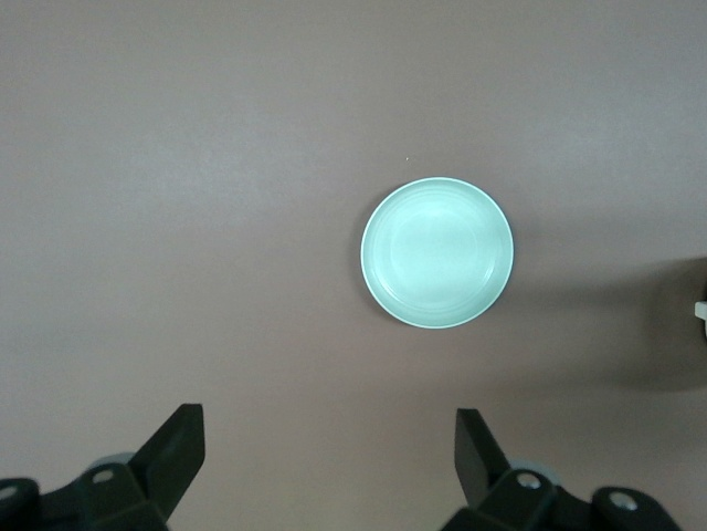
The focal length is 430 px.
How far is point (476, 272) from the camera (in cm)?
53.8
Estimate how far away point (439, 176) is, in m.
0.531
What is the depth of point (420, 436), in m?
0.575
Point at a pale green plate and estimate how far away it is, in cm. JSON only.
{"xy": [438, 240], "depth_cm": 53.9}
